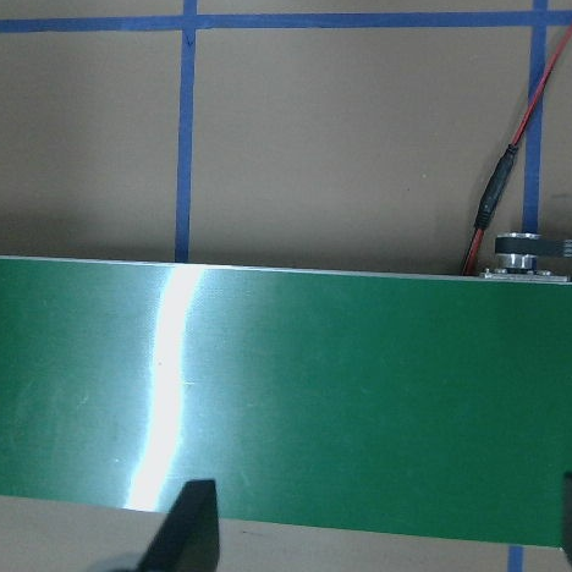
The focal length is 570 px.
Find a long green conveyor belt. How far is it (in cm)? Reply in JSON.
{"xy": [421, 406], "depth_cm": 32.9}
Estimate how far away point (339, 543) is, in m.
0.401
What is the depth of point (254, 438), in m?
0.341
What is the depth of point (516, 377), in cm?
32.2
